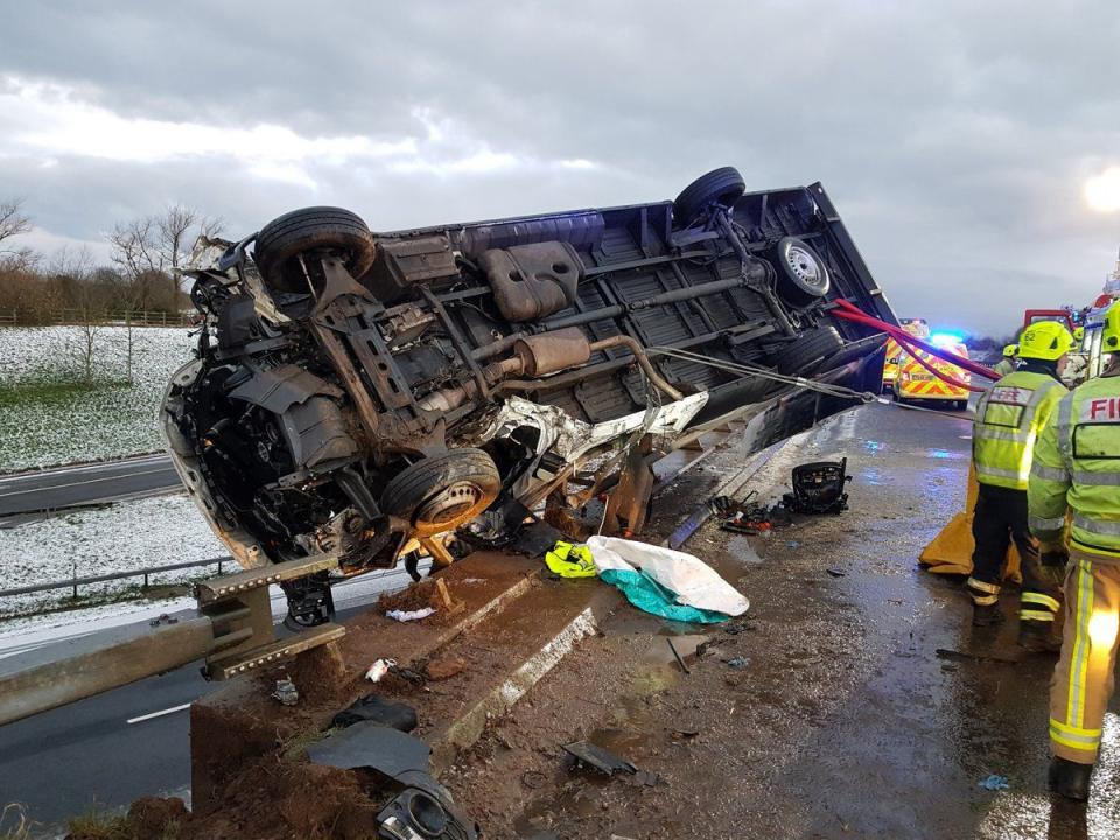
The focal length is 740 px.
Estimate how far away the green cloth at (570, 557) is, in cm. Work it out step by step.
Edge pixels: (543, 559), (593, 559)
Real size ≈ 28.2 cm
Size in pixels = 593 - 543 = 50 px
Depth = focal length · real size / size in pixels = 740 · 28.2 / 50 = 417.4 cm
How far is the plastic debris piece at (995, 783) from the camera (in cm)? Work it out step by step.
Edge pixels: (978, 782), (1008, 782)
Real size ≈ 10.1 cm
Size in pixels = 1008 - 978 = 30 px
Depth = focal length · real size / size in pixels = 740 · 10.1 / 30 = 249.1 cm
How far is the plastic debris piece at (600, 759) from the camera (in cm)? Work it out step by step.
Edge pixels: (565, 744), (632, 774)
Real size ≈ 25.4 cm
Size in pixels = √((632 - 565)² + (774 - 744)²) = 73 px
Depth = focal length · real size / size in pixels = 740 · 25.4 / 73 = 257.5 cm
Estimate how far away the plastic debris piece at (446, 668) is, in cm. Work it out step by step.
Edge pixels: (425, 672), (466, 665)
Real size ≈ 16.8 cm
Size in pixels = √((466 - 425)² + (672 - 665)²) = 42 px
Depth = focal length · real size / size in pixels = 740 · 16.8 / 42 = 296.0 cm
